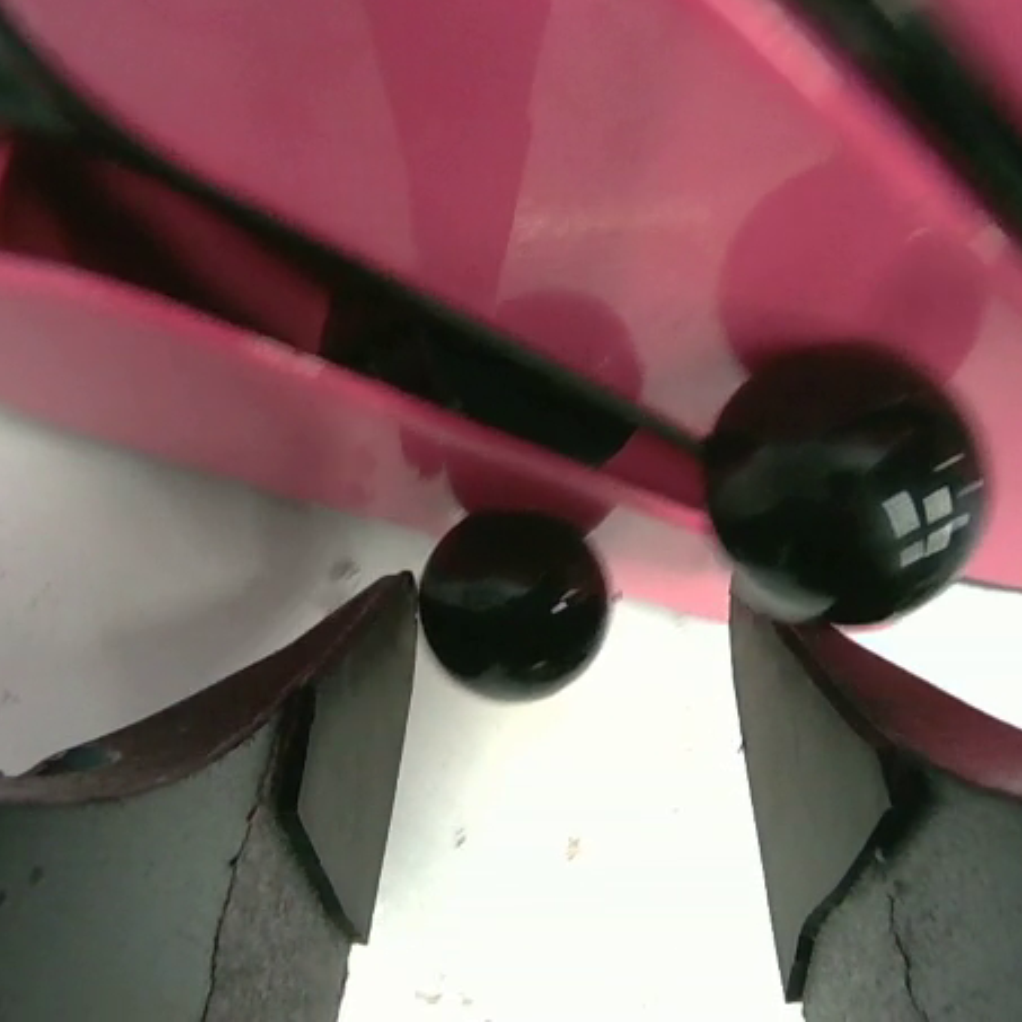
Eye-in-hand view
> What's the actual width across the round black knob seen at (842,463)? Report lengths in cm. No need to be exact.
3 centimeters
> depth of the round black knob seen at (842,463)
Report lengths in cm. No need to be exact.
9 centimeters
